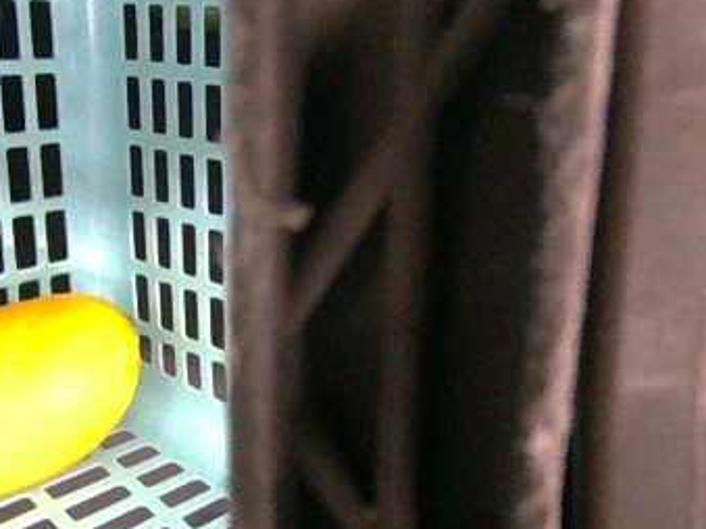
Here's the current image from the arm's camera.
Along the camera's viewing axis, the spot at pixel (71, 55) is 0.319 m out.
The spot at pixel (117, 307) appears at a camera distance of 0.331 m.
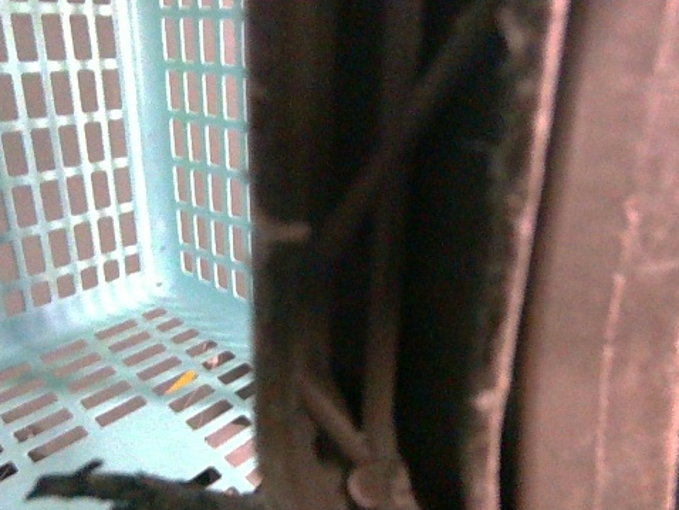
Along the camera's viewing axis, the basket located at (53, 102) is 0.296 m out.
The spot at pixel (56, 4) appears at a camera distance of 0.283 m.
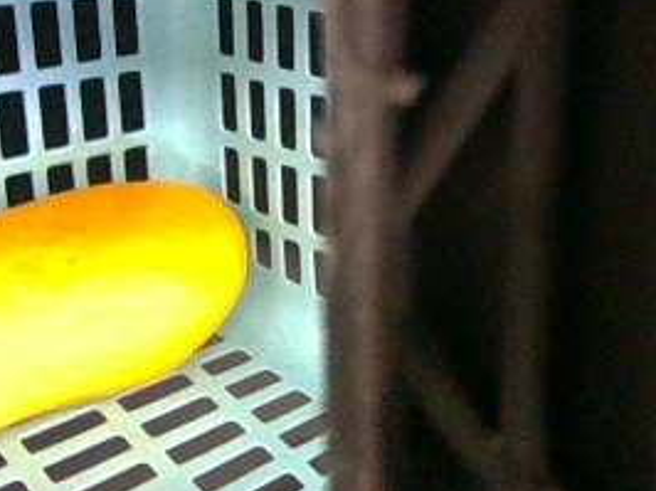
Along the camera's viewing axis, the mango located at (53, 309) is 0.310 m out.
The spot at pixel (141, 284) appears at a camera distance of 0.322 m.
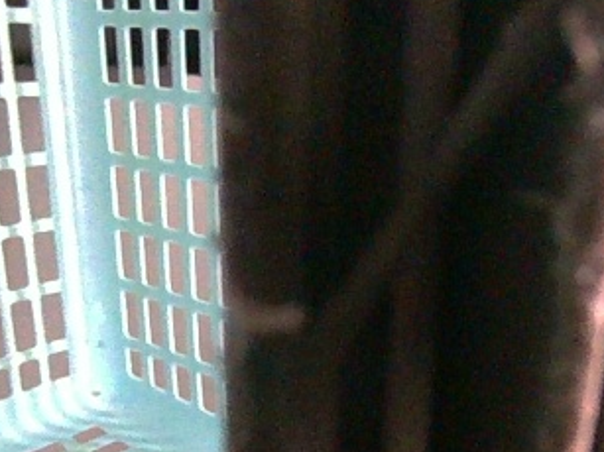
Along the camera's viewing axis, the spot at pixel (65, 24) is 0.348 m out.
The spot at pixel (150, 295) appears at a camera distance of 0.355 m.
